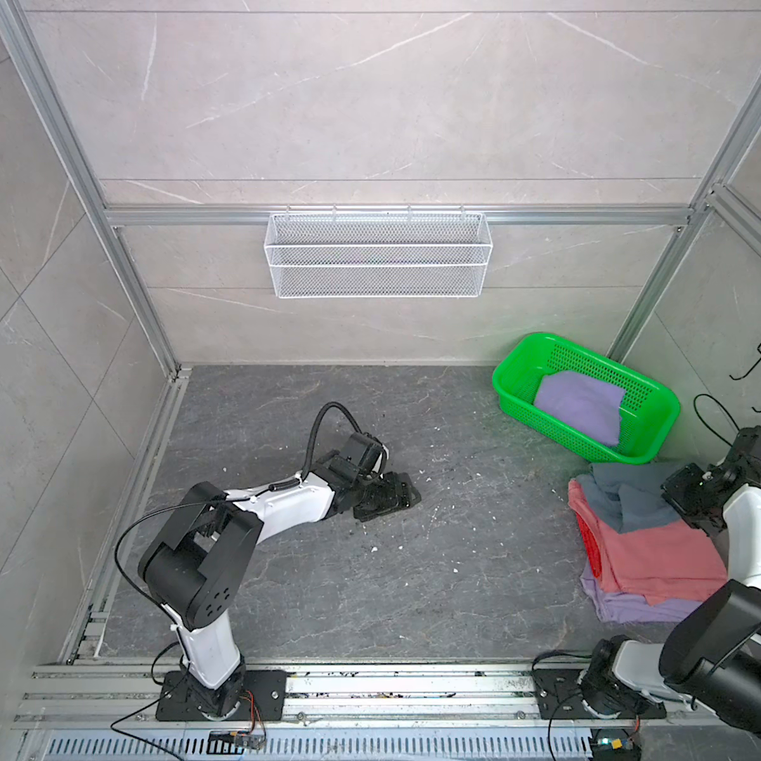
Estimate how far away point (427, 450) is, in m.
1.060
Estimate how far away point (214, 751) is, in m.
0.732
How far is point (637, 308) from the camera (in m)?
1.113
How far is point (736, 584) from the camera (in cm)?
42.7
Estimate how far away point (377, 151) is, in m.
0.847
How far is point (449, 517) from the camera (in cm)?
95.3
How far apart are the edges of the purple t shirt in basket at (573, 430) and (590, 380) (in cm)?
15.8
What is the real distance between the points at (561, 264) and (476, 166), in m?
0.311
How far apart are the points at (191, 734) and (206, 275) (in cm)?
88.0
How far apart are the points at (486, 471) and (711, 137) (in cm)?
75.4
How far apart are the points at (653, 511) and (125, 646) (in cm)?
92.9
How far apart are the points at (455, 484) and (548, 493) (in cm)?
19.9
